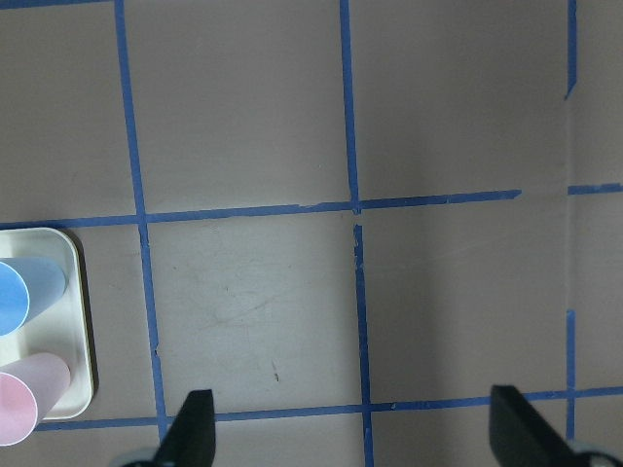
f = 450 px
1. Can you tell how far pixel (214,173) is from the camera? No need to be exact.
roughly 20 inches
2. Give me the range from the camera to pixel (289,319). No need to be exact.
roughly 20 inches
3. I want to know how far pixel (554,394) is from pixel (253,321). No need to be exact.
roughly 14 inches
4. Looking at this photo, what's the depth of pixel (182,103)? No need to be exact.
roughly 19 inches
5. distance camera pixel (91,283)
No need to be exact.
roughly 20 inches
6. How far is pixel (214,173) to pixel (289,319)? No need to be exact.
roughly 7 inches
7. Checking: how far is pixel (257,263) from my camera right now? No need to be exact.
roughly 20 inches
